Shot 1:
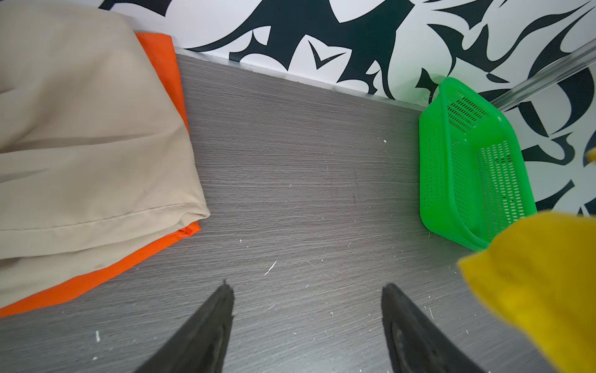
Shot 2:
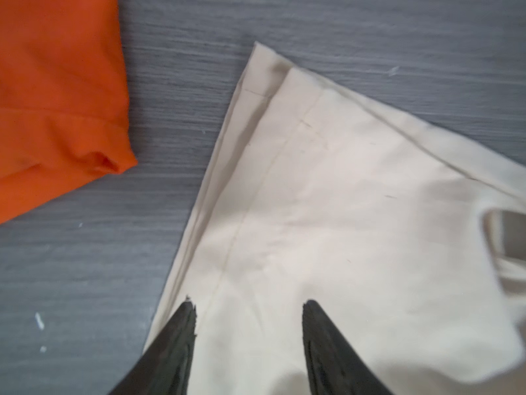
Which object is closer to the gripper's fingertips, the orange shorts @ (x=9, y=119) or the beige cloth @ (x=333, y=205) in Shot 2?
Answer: the beige cloth
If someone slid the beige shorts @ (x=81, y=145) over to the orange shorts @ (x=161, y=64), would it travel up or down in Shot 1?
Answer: up
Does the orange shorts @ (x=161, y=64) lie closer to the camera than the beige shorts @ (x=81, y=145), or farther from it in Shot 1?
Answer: farther
